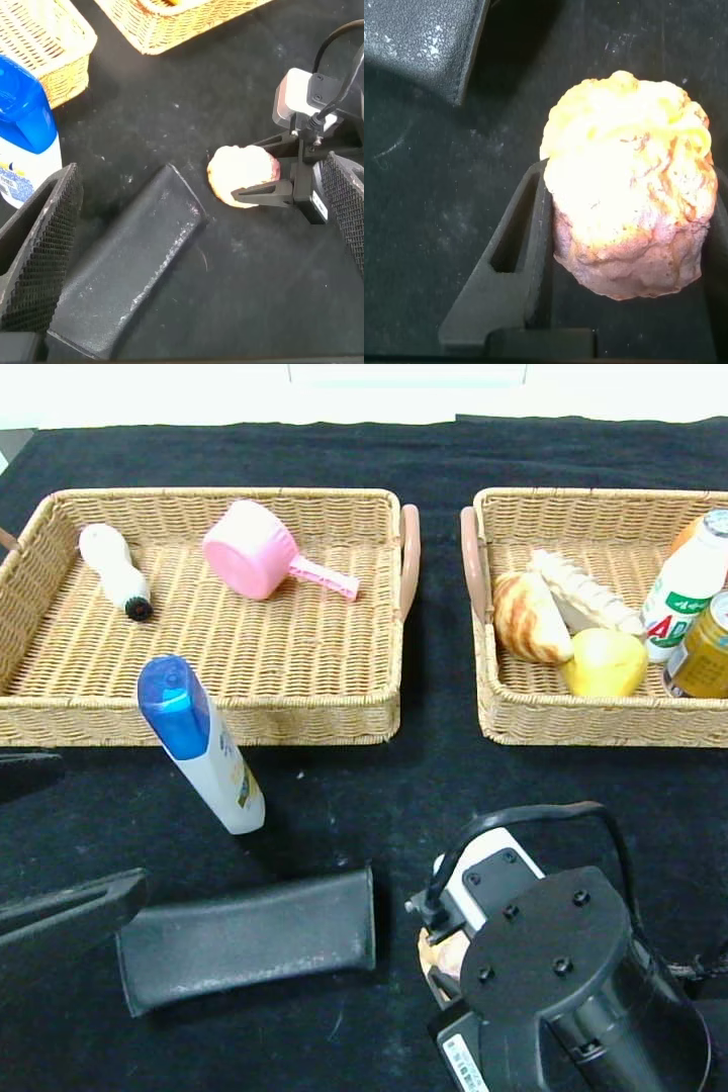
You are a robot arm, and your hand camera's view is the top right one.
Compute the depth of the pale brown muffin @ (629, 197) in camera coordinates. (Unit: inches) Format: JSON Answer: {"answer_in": 3.4}
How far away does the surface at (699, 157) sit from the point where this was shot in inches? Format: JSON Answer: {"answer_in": 3.7}
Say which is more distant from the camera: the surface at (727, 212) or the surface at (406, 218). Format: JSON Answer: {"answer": "surface at (406, 218)"}
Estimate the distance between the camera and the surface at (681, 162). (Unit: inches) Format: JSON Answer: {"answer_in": 3.6}
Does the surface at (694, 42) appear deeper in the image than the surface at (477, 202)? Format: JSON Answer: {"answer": false}
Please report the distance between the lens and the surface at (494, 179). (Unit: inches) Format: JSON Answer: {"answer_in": 5.8}
